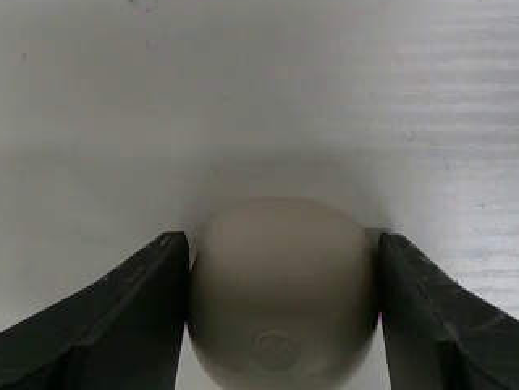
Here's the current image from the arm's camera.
[request] tool tip to the cream spoon near column 277, row 309, distance please
A. 0.023m
B. 0.037m
[reply] A. 0.023m
